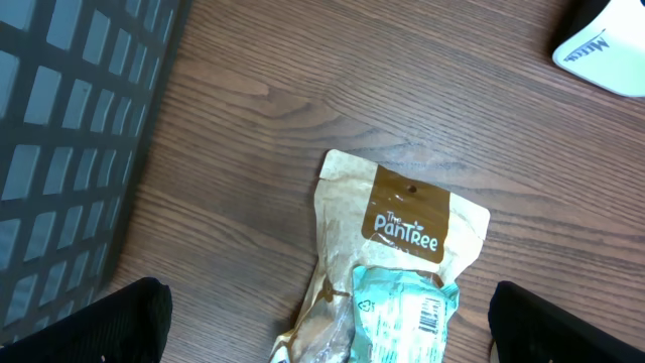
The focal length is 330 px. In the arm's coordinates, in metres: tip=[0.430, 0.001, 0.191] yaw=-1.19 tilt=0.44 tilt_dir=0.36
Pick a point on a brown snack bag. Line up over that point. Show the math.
Brown snack bag: at (395, 225)
Going straight down, the gripper lands at: (319, 221)
Gap right in the picture ≈ 0.060 m
Gap up in the picture ≈ -0.001 m
Picture right, in the arm's axes = (cos(yaw), sin(yaw)) = (cos(-1.19), sin(-1.19)) = (0.372, -0.928)
Picture up, in the arm's axes = (-sin(yaw), cos(yaw)) = (0.928, 0.372)
Move = gap right × picture right + gap up × picture up = 0.060 × (0.372, -0.928) + (-0.001) × (0.928, 0.372) = (0.021, -0.056) m
New position = tip + move = (0.430, 0.001) + (0.021, -0.056) = (0.451, -0.055) m
Distance to move = √(0.021² + (-0.056)²) = 0.060 m
Lined up before the move (within 0.02 m)? 0.060 ≥ 0.02, so no
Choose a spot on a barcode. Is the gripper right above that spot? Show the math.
Barcode: at (428, 322)
Going straight down, the gripper lands at: (319, 221)
Gap right in the picture ≈ 0.080 m
Gap up in the picture ≈ -0.067 m
Picture right, in the arm's axes = (cos(yaw), sin(yaw)) = (cos(-1.19), sin(-1.19)) = (0.372, -0.928)
Picture up, in the arm's axes = (-sin(yaw), cos(yaw)) = (0.928, 0.372)
Move = gap right × picture right + gap up × picture up = 0.080 × (0.372, -0.928) + (-0.067) × (0.928, 0.372) = (-0.032, -0.099) m
New position = tip + move = (0.430, 0.001) + (-0.032, -0.099) = (0.398, -0.098) m
Distance to move = √((-0.032)² + (-0.099)²) = 0.104 m
Lined up (within 0.02 m)? 0.104 ≥ 0.02, so no
